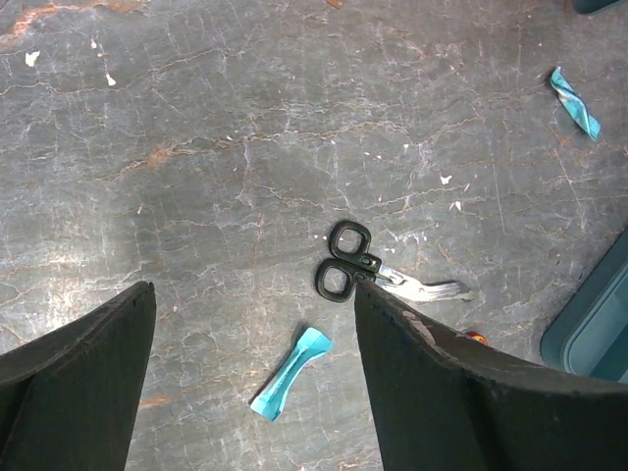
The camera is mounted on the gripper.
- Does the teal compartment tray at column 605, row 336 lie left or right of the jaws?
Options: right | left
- right
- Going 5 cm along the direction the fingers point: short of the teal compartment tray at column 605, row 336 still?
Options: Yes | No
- Yes
